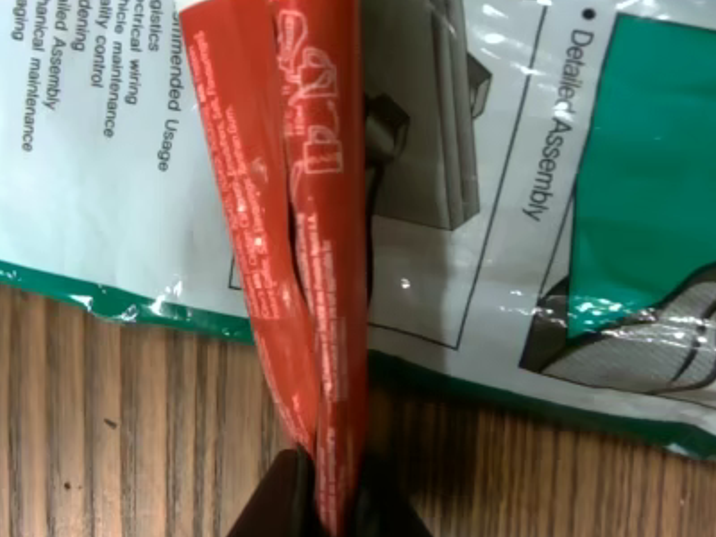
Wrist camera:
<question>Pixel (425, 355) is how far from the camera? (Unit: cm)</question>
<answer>8.7 cm</answer>
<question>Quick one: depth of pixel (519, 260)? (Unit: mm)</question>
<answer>81 mm</answer>
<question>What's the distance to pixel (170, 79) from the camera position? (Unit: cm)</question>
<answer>9.0 cm</answer>
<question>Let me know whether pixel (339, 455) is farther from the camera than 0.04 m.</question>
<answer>Yes</answer>
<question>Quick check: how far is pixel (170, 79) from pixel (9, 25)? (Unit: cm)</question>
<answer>3.2 cm</answer>
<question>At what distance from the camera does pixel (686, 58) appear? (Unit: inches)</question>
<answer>3.0 in</answer>
